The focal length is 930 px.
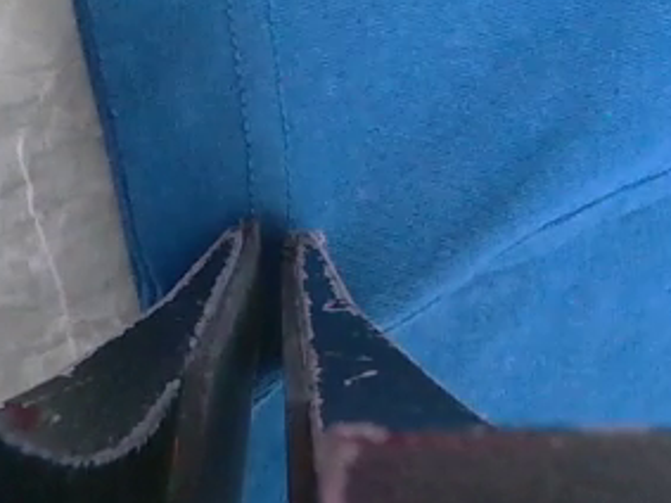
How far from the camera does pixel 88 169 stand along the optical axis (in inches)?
5.45

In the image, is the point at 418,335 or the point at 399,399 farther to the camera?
the point at 418,335

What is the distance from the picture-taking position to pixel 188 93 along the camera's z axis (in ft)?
0.449

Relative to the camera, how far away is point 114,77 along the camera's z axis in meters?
0.131

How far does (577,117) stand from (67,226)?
9.3 cm

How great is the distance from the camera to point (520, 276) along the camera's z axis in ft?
0.608

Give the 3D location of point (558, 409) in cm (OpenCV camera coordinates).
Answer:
(4.8, 3.4, 20.9)

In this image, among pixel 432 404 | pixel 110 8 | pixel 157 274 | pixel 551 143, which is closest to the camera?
pixel 432 404

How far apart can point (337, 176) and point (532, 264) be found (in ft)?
0.168

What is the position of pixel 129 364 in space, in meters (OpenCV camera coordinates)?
(-0.020, 0.011, 0.091)

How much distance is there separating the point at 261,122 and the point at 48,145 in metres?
0.033

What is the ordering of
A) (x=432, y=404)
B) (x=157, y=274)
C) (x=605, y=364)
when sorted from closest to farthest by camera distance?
(x=432, y=404) < (x=157, y=274) < (x=605, y=364)

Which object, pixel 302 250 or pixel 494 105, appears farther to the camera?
pixel 494 105

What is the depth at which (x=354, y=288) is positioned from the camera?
166 mm

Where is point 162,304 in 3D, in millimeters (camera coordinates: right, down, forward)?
(-20, 6, 108)

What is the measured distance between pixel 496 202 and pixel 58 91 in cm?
8.2

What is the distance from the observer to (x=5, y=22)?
123 mm

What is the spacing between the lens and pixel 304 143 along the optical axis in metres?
0.149

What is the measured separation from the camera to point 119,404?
0.080 metres

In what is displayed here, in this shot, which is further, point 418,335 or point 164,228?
point 418,335

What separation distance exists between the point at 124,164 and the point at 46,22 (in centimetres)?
2.4

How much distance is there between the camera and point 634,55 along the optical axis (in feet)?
0.564
